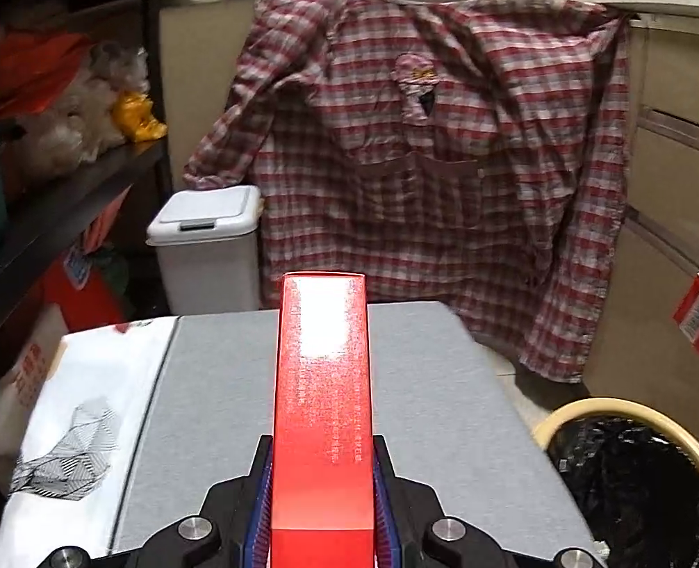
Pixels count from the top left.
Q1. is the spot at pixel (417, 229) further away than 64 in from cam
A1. No

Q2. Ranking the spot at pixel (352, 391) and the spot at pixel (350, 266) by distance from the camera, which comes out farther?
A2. spot at pixel (350, 266)

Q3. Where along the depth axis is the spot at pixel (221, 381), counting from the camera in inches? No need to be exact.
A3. 16

